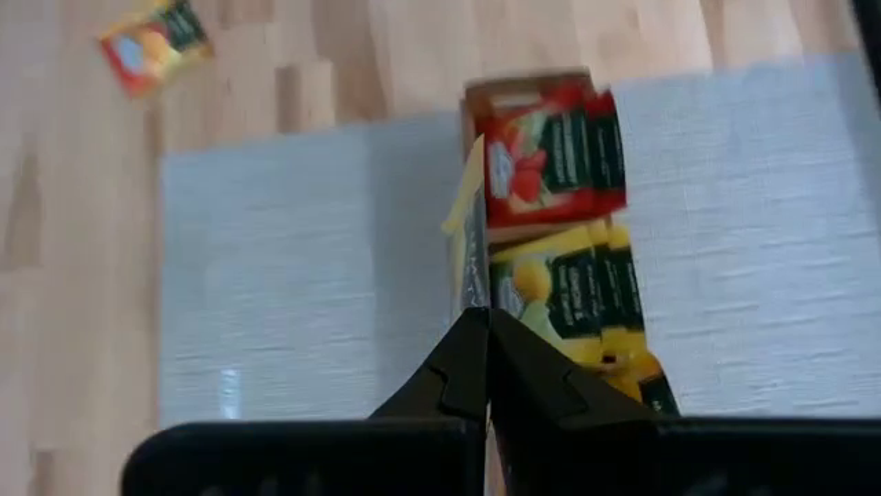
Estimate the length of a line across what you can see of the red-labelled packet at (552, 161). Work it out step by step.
Actual span ≈ 6.9 cm
Endpoints: (546, 97), (558, 221)
Span in the image = √((558 − 546)² + (221 − 97)²) = 125 px
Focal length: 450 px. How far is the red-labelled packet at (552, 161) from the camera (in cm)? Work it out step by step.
Distance = focal length × actual span / span in the image = 450 × 6.9 / 125 = 24.8 cm
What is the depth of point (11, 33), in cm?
35.9
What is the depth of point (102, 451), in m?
0.297
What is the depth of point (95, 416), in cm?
30.2
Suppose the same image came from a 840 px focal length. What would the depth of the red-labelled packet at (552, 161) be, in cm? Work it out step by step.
Distance = focal length × actual span / span in the image = 840 × 6.9 / 125 = 46.4 cm
